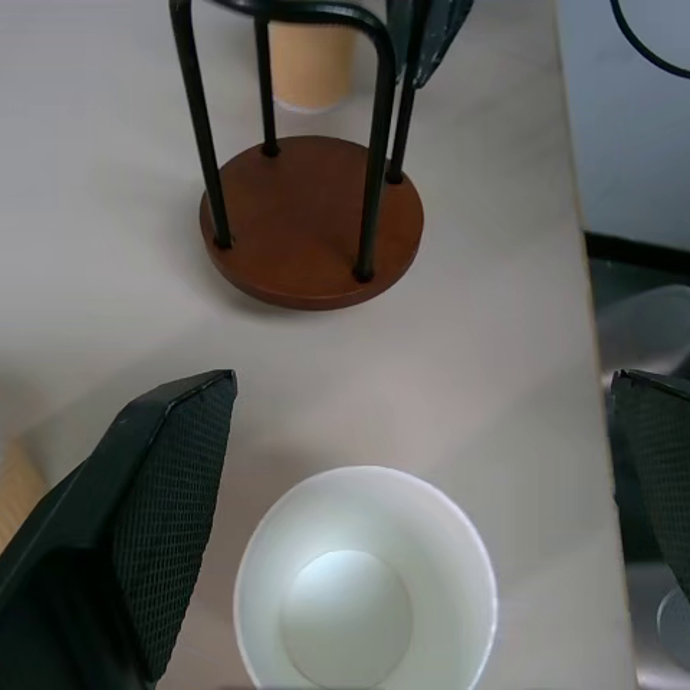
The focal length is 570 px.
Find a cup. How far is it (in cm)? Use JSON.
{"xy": [367, 582], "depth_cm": 24.1}
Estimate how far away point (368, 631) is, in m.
0.232
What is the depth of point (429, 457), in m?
0.271
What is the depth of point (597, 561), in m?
0.256
